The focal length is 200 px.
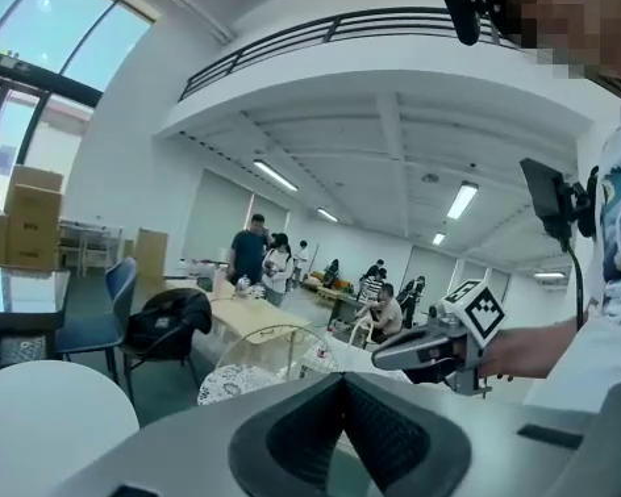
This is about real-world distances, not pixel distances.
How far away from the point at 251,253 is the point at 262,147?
5.614ft

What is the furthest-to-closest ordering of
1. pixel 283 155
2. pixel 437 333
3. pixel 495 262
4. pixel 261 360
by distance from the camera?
pixel 495 262, pixel 283 155, pixel 261 360, pixel 437 333

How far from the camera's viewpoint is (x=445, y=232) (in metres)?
4.227

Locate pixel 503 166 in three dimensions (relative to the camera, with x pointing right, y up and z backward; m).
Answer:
(2.076, 1.012, -1.560)

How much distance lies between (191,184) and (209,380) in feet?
14.232

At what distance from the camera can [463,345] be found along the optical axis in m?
0.183

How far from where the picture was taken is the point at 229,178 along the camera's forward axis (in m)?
4.666

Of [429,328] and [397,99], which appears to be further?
[397,99]

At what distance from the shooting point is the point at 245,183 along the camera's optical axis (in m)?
5.074

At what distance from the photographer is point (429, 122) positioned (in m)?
1.609

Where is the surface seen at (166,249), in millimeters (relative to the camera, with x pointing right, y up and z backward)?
(-2950, 60, -3703)

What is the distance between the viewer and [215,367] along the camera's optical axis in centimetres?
139.8

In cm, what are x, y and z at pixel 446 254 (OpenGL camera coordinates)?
(346.0, -6.8, -437.6)

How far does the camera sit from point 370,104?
1.711 m

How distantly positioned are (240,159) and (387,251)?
13.709 ft

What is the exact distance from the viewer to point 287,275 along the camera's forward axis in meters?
2.734

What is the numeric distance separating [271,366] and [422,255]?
4380 millimetres

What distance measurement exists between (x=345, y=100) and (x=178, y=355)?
2.462 m

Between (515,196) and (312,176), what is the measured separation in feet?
11.878

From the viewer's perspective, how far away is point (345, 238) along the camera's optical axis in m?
5.381

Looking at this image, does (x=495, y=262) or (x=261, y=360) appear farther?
(x=495, y=262)

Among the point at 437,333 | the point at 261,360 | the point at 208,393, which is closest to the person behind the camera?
the point at 437,333
